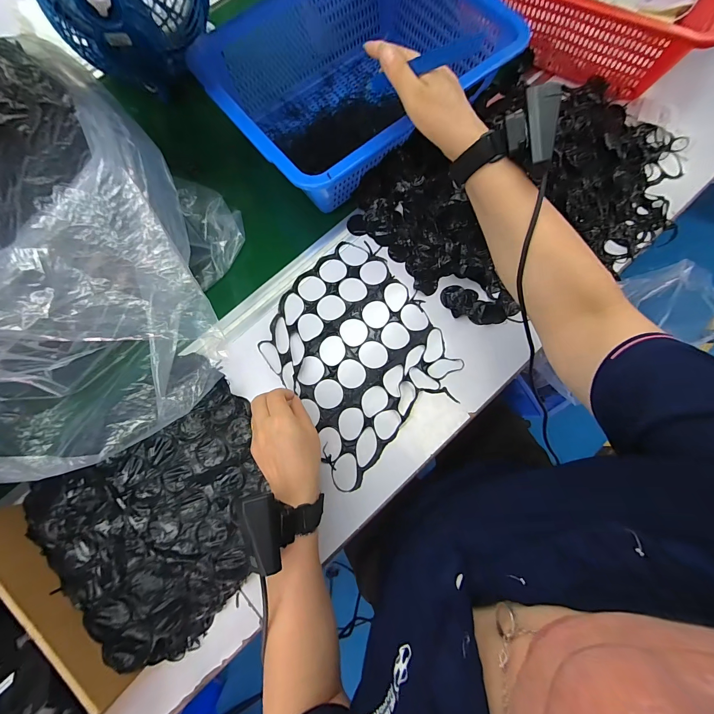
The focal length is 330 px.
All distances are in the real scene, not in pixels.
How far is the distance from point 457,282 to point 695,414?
1.016ft

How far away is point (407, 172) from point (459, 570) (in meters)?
0.504

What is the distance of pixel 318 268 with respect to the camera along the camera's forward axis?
1.611 ft

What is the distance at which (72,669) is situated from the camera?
0.322 metres

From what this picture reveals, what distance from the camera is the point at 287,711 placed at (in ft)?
0.958

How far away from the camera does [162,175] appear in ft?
1.291

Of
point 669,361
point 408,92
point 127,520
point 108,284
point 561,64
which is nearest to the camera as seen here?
point 669,361

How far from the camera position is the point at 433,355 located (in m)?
0.461

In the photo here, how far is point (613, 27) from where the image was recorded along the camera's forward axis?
0.463 metres

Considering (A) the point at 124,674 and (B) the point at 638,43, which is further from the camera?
(B) the point at 638,43

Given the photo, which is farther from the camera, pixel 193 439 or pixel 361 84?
pixel 361 84

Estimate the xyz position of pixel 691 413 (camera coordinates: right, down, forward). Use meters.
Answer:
(0.227, 0.038, 0.225)

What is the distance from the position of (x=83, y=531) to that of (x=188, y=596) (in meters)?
0.153

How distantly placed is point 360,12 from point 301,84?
0.477ft

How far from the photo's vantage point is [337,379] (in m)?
0.458

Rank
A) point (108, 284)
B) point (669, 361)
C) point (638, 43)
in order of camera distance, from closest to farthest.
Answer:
point (669, 361) → point (108, 284) → point (638, 43)

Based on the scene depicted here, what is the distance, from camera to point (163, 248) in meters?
0.329

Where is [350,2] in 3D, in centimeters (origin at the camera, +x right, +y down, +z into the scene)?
(-1.1, -56.4, 52.9)

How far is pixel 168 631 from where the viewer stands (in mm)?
381

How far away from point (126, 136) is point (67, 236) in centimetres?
13.5

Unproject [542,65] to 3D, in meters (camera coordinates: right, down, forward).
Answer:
(0.301, -0.475, 0.542)

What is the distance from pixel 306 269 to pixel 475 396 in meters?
0.300
